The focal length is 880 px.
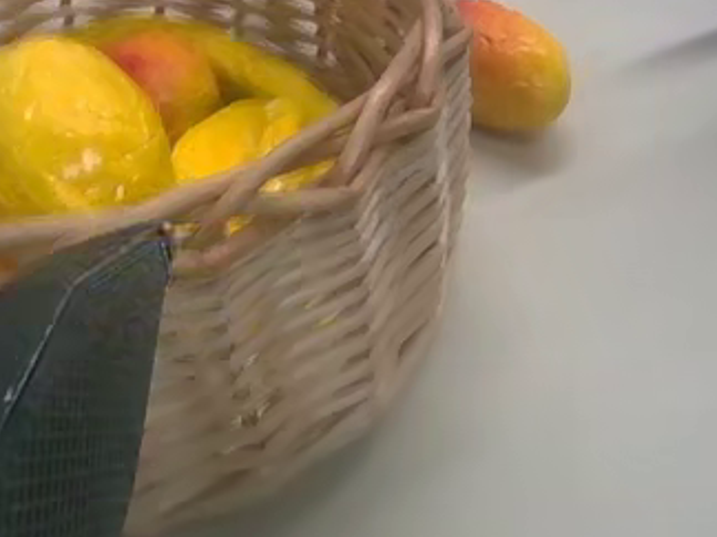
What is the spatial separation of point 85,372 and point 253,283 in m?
0.105

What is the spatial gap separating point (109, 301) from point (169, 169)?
0.149m

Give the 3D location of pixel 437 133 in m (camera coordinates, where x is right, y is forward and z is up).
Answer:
(0.018, 0.200, 0.031)

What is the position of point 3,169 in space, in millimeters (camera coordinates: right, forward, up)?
(-85, 209, 24)

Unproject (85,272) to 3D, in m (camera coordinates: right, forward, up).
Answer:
(-0.025, 0.081, 0.000)

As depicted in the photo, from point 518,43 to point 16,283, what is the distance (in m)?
0.265

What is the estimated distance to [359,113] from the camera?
176mm

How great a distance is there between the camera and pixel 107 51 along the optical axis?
11.83 inches

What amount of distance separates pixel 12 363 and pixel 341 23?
0.244 m

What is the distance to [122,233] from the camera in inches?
3.90

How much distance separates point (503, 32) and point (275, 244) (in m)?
0.176

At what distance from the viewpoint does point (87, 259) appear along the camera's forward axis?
86 mm

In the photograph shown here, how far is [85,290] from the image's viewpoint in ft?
0.261

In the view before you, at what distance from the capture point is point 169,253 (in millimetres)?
105

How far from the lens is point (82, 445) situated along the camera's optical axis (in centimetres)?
7.6

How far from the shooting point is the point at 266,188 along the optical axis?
17.6 centimetres

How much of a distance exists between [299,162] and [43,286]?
98 mm

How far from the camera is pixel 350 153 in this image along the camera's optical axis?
17.6 centimetres
